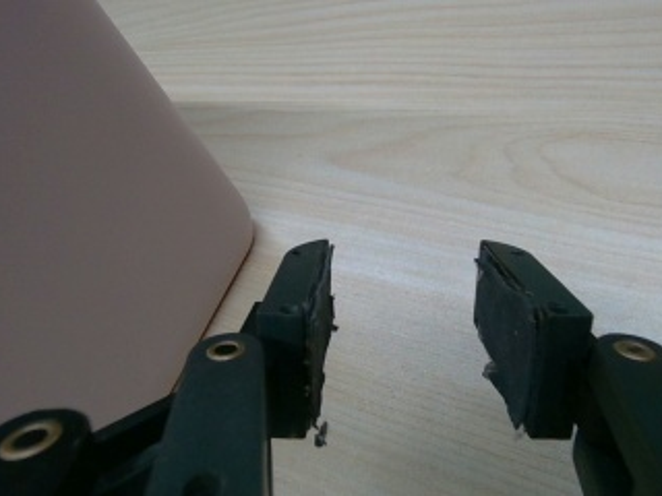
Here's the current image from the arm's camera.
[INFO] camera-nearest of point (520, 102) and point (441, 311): Point (441, 311).
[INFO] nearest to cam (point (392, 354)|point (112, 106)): Point (112, 106).
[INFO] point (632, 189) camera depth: 5.8 inches.
